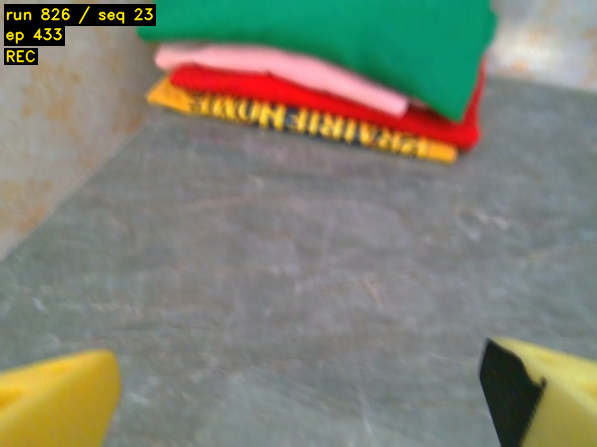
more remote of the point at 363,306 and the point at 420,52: the point at 420,52
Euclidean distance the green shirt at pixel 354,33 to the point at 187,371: 0.26m
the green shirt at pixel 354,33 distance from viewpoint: 0.27m
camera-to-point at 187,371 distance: 0.19m
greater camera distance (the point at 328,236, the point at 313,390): the point at 328,236
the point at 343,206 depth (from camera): 0.26m
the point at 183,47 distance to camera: 0.31m
